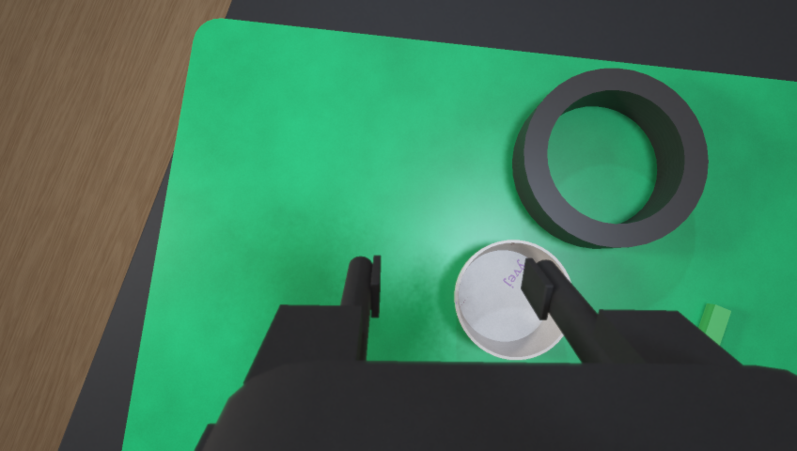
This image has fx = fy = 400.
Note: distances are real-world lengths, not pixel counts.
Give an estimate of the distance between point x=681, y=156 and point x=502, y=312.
Approx. 13.3 centimeters.
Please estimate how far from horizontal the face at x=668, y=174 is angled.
Approx. 90 deg.
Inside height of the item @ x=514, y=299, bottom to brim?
Approx. 2.3 centimeters.
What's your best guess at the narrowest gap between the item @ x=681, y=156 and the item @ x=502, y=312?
Approx. 1.6 centimeters.
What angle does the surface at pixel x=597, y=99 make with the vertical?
Approx. 0 deg.
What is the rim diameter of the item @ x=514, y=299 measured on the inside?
Approx. 6.1 centimeters.
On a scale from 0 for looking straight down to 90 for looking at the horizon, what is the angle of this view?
Approx. 5 deg.
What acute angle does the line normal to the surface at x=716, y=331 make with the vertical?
Approx. 0 deg.
